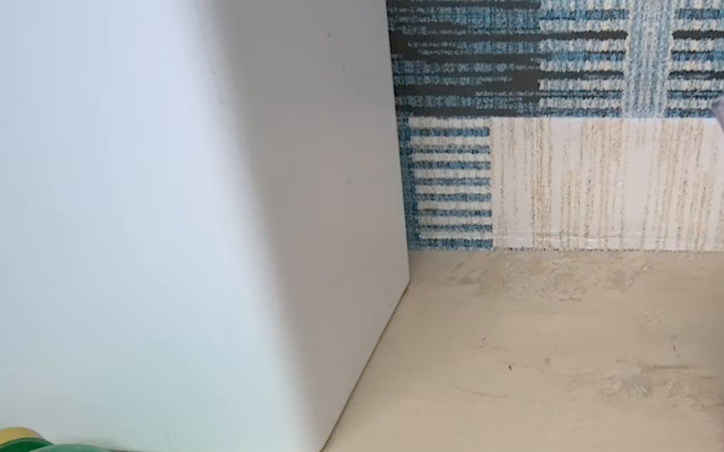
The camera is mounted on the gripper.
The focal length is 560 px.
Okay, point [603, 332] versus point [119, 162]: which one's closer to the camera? Point [119, 162] is closest.
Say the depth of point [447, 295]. It's 42.7 cm away.
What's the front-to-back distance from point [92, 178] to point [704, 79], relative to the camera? Approximately 14.3 cm.
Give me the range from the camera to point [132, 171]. The camera is 25.0 cm from point [132, 171].
